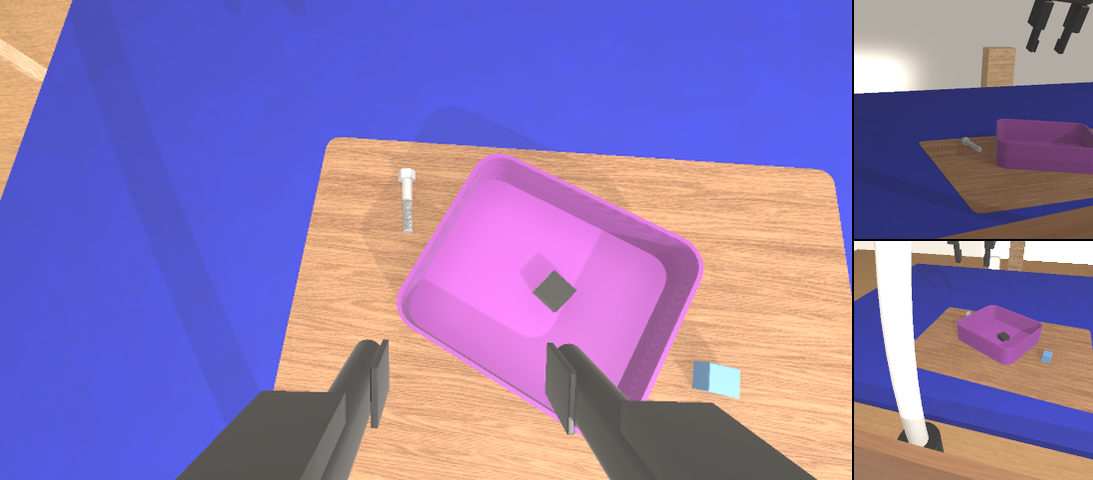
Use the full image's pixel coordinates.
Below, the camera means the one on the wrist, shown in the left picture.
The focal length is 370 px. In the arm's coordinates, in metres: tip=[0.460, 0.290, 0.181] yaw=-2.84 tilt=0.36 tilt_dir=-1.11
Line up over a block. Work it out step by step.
Block: at (554, 291)
Spot straight below the gripper: (465, 350)
Error right in the image ≈ 0.094 m
Error up in the image ≈ 0.062 m
Image right, in the arm's axes = (cos(yaw), sin(yaw)) = (cos(-2.84), sin(-2.84)) = (-0.955, -0.297)
Image up, in the arm's axes = (-sin(yaw), cos(yaw)) = (0.297, -0.955)
Move = error right × image right + error up × image up = 0.094 × (-0.955, -0.297) + 0.062 × (0.297, -0.955) = (-0.071, -0.087) m
New position = tip + move = (0.460, 0.290) + (-0.071, -0.087) = (0.389, 0.203) m
Length of the move = √((-0.071)² + (-0.087)²) = 0.112 m
Already lined up (within 0.02 m)? 0.112 ≥ 0.02, so no
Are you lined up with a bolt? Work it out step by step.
Bolt: at (406, 198)
Spot straight below the gripper: (465, 350)
Error right in the image ≈ -0.067 m
Error up in the image ≈ 0.171 m
Image right, in the arm's axes = (cos(yaw), sin(yaw)) = (cos(-2.84), sin(-2.84)) = (-0.955, -0.297)
Image up, in the arm's axes = (-sin(yaw), cos(yaw)) = (0.297, -0.955)
Move = error right × image right + error up × image up = -0.067 × (-0.955, -0.297) + 0.171 × (0.297, -0.955) = (0.115, -0.143) m
New position = tip + move = (0.460, 0.290) + (0.115, -0.143) = (0.575, 0.147) m
Length of the move = √(0.115² + (-0.143)²) = 0.184 m
Lined up (within 0.02 m)? 0.184 ≥ 0.02, so no
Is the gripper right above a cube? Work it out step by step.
Cube: at (716, 379)
Spot straight below the gripper: (465, 350)
Error right in the image ≈ 0.234 m
Error up in the image ≈ -0.020 m
Image right, in the arm's axes = (cos(yaw), sin(yaw)) = (cos(-2.84), sin(-2.84)) = (-0.955, -0.297)
Image up, in the arm's axes = (-sin(yaw), cos(yaw)) = (0.297, -0.955)
Move = error right × image right + error up × image up = 0.234 × (-0.955, -0.297) + (-0.020) × (0.297, -0.955) = (-0.229, -0.050) m
New position = tip + move = (0.460, 0.290) + (-0.229, -0.050) = (0.231, 0.240) m
Length of the move = √((-0.229)² + (-0.050)²) = 0.234 m
Lined up (within 0.02 m)? 0.234 ≥ 0.02, so no
